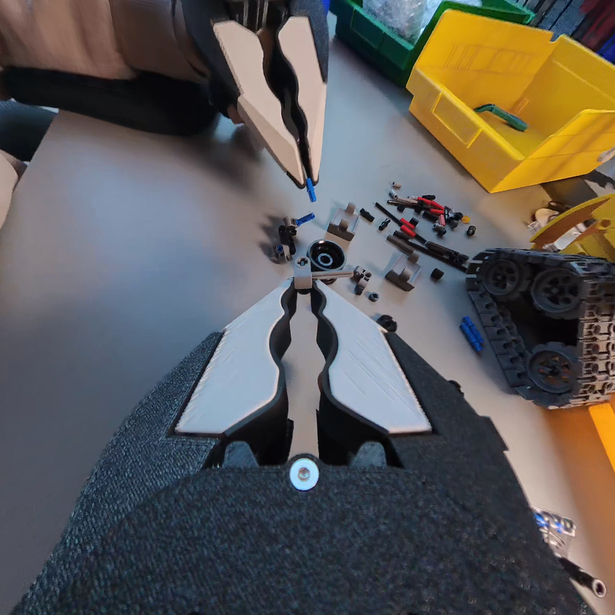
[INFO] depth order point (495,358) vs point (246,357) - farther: point (495,358)
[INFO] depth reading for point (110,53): 0.219 metres
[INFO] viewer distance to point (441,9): 0.342 metres
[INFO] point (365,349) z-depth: 0.088 metres
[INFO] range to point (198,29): 0.154 metres
